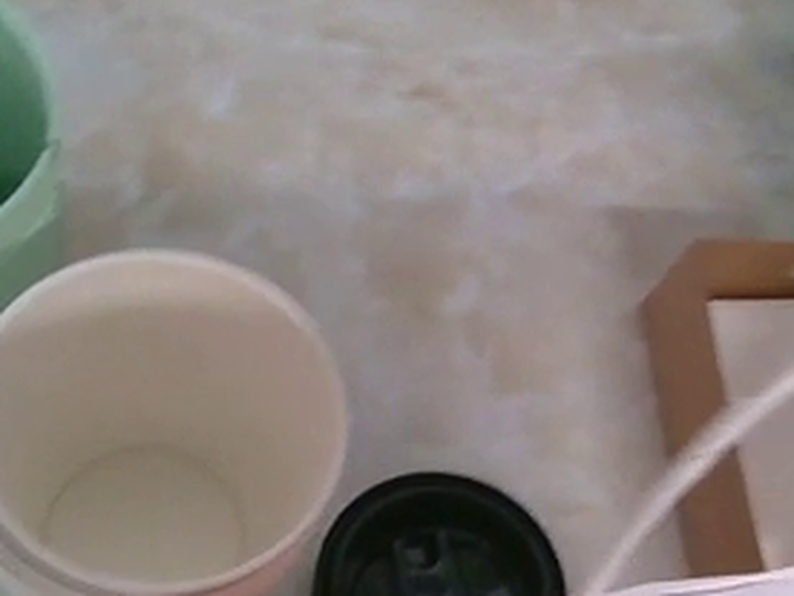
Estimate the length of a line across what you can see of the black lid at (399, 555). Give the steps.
Real size ≈ 8.2 cm
Opposite edges: (318, 569), (542, 532)
Apparent size = √((542 − 318)² + (569 − 532)²) = 227 px
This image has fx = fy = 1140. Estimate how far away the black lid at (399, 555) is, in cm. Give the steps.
Depth = focal length × real size ÷ apparent size = 1140 × 8.2 ÷ 227 = 41.2 cm
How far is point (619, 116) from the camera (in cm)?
56.4
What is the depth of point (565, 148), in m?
0.545
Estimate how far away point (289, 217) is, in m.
0.480
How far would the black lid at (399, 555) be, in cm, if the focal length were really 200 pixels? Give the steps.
Depth = focal length × real size ÷ apparent size = 200 × 8.2 ÷ 227 = 7.2 cm
